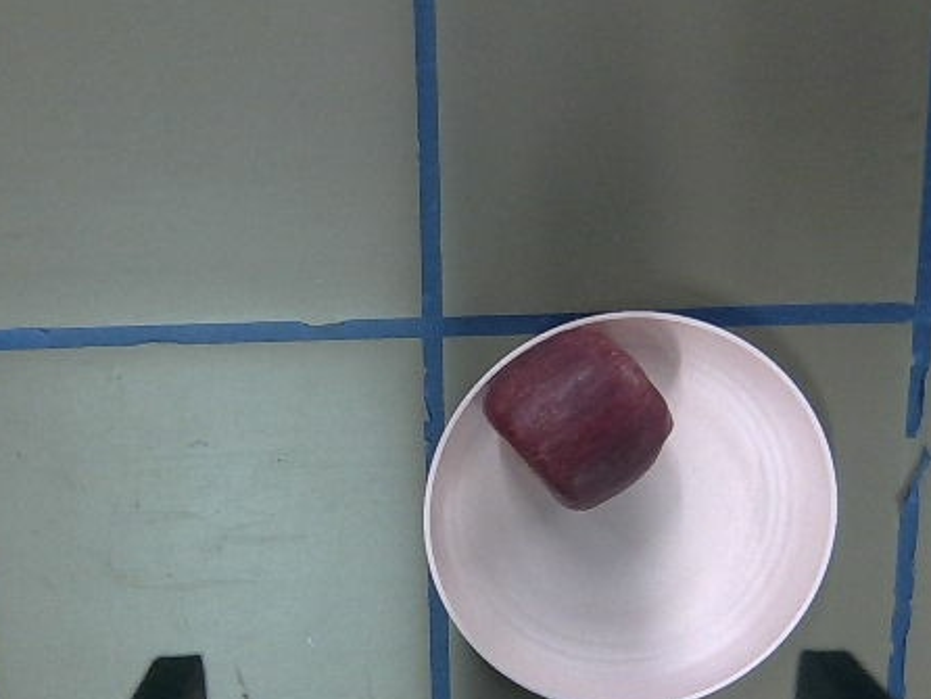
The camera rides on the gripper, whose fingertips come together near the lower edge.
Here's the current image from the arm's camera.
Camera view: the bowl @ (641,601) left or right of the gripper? right
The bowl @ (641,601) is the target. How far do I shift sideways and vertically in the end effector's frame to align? 3.5 in right, then 4.4 in down
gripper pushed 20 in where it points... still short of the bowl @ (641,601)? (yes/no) no
